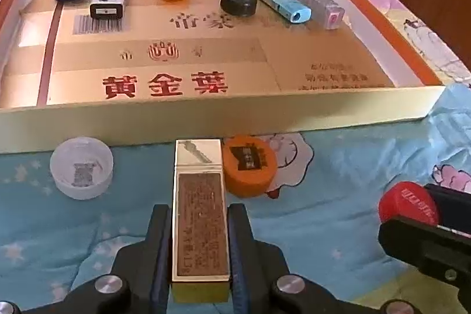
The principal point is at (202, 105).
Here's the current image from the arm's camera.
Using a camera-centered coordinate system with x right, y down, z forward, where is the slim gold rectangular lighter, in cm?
(-0.1, 3.0, 11.3)
